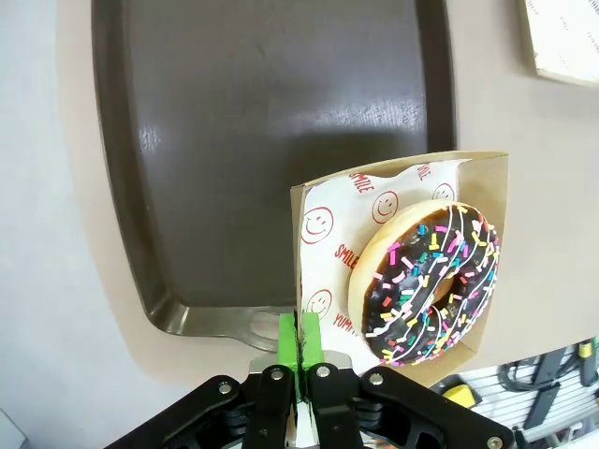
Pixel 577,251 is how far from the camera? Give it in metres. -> 0.287 m
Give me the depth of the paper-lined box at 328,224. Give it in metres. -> 0.140 m
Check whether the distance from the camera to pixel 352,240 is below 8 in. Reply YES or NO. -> YES
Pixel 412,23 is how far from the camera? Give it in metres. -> 0.225 m
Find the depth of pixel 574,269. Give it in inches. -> 11.6 in
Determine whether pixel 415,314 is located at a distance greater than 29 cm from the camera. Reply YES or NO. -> NO
